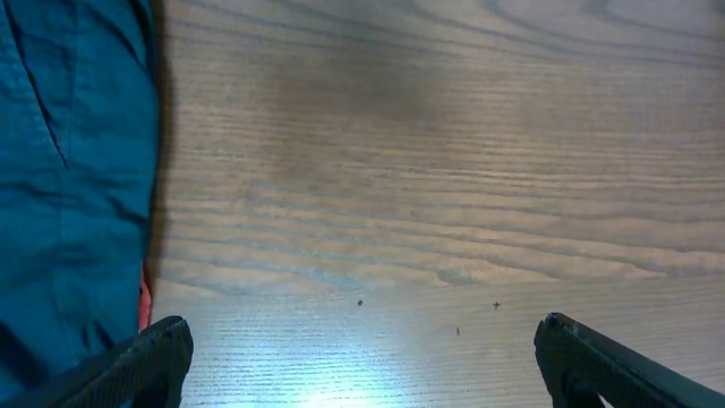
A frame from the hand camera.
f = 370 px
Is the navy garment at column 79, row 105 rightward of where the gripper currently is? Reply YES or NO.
NO

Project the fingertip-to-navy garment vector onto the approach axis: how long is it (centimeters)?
15.6

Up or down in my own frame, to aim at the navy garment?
up

